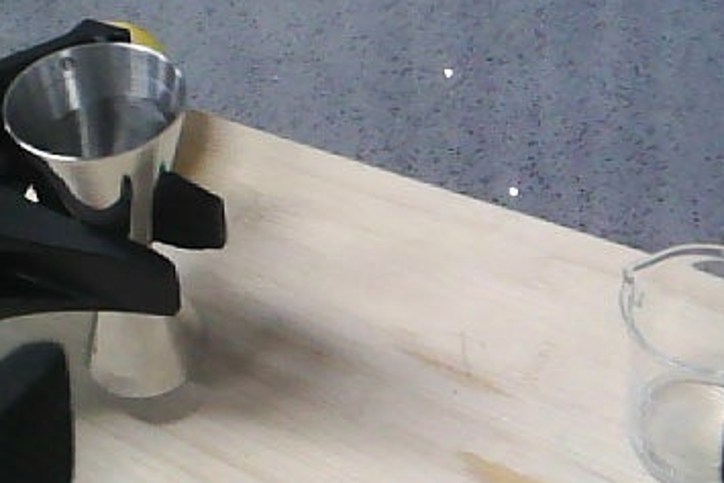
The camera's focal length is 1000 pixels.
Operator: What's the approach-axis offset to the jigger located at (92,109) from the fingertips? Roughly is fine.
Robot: Around 17cm to go.
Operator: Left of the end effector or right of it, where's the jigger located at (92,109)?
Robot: The jigger located at (92,109)? left.
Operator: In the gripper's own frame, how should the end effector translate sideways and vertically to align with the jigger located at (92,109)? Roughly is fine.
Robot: The gripper should go 9cm to the left and 2cm down.
